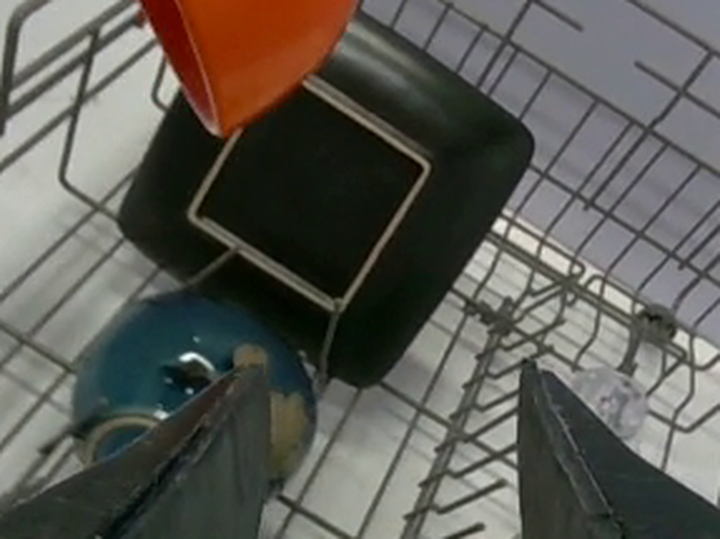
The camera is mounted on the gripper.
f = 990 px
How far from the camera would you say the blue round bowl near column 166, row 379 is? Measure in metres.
0.450 m.
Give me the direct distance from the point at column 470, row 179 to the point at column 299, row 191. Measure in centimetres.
9.4 cm.
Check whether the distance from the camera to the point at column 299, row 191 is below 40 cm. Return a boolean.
False
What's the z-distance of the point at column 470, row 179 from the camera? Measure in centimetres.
53.9 cm.
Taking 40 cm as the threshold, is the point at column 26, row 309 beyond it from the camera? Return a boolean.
True
